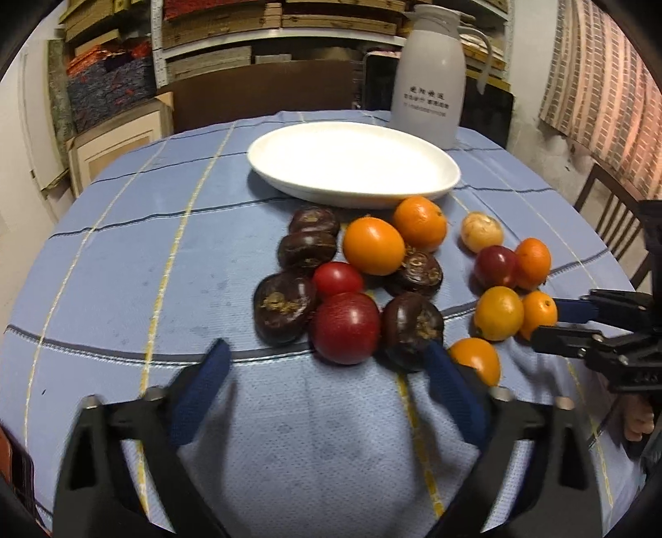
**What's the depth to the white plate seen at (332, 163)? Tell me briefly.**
Approximately 31.0 cm.

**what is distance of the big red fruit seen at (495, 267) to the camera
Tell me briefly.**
15.7 cm from the camera.

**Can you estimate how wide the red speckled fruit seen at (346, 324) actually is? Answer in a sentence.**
It's about 3.5 cm across.

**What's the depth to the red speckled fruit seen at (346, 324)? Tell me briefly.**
Maybe 12.1 cm.

